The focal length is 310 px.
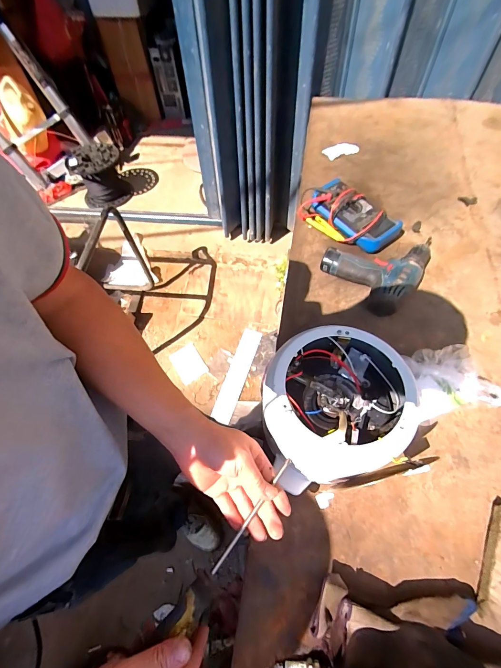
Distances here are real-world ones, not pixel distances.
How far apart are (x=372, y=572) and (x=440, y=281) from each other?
1.773 feet

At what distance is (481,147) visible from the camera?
84.9cm

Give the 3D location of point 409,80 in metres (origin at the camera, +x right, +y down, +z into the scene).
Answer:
(0.522, -0.826, 1.074)

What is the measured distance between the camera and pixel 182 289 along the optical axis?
170.4 centimetres

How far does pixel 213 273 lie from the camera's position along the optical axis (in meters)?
1.71

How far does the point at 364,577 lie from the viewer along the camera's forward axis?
390 mm

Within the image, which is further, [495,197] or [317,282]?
[495,197]

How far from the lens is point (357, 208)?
27.37 inches

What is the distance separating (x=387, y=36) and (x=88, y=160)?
1.62 m

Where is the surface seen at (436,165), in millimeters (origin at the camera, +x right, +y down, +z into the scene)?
(468, -419, 810)

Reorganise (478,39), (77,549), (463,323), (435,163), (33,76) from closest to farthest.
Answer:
(77,549)
(463,323)
(435,163)
(478,39)
(33,76)

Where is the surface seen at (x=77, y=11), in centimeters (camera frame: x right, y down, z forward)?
(-104.2, -192.7, 197.3)

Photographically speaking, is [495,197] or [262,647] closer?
[262,647]

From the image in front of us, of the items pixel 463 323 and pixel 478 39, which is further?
pixel 478 39

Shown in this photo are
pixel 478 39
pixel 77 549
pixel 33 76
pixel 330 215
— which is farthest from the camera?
pixel 33 76

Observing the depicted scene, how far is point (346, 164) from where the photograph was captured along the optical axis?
0.84 metres

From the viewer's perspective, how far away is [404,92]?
111.1 cm

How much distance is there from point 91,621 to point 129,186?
226.5cm

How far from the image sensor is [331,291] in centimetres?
64.0

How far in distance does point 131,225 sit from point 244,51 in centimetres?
100.8

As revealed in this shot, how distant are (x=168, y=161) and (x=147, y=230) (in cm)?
68.3

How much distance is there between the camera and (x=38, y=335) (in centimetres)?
25.4

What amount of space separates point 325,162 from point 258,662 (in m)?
1.00
